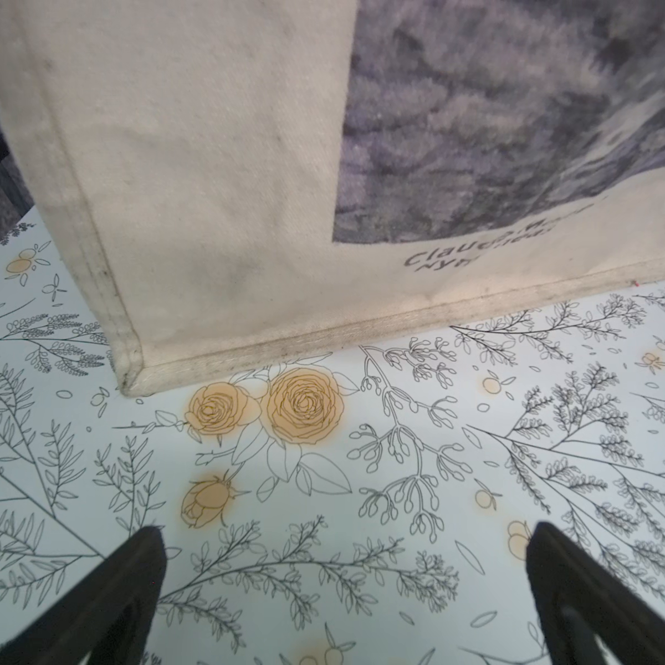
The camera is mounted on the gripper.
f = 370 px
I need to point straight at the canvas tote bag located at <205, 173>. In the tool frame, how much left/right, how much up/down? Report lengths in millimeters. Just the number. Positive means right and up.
[-41, 76]
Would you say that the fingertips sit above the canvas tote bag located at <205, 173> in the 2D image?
no
